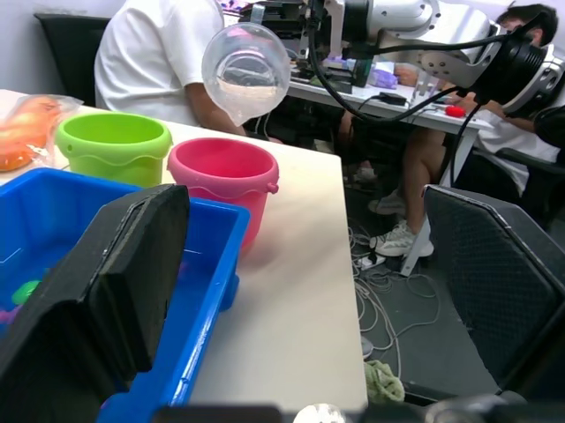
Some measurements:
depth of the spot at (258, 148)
Roughly 0.394 m.
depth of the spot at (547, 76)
Roughly 0.311 m.
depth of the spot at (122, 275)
Roughly 0.057 m.
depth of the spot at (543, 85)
Roughly 0.315 m.
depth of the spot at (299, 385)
Roughly 0.260 m.
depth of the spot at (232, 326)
Roughly 0.295 m.
